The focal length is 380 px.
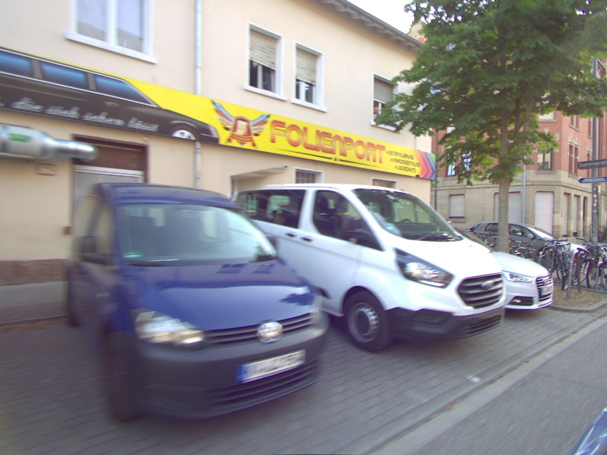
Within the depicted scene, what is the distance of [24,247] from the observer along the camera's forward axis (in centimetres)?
691

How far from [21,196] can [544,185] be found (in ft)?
99.7

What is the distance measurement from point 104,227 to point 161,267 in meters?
2.21

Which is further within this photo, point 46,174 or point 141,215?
point 46,174

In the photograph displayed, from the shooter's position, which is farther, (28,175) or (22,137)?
(28,175)

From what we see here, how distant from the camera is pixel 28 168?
695 cm

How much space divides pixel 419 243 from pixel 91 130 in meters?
6.75

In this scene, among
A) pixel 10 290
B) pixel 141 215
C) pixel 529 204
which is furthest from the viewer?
pixel 529 204

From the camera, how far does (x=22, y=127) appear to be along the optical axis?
21.3 ft

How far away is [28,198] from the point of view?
6931mm

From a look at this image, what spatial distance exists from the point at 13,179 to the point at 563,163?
31.6 metres

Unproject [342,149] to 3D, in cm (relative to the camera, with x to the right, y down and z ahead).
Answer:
(121, -235, 1169)

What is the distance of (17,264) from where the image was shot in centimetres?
675

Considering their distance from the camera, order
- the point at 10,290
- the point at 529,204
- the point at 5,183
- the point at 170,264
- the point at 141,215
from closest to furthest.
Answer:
1. the point at 170,264
2. the point at 141,215
3. the point at 10,290
4. the point at 5,183
5. the point at 529,204

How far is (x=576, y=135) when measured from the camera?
28.5 m

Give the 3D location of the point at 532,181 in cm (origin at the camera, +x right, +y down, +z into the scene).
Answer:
(1672, -321, 2702)

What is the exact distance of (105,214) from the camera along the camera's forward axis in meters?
4.72

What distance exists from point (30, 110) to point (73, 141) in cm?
81

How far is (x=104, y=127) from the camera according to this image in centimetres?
769

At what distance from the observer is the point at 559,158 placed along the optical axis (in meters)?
26.9

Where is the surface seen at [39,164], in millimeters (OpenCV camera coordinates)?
(-4835, -1115, 7025)

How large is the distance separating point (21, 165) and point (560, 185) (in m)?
31.1

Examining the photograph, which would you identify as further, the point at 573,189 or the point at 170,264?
the point at 573,189
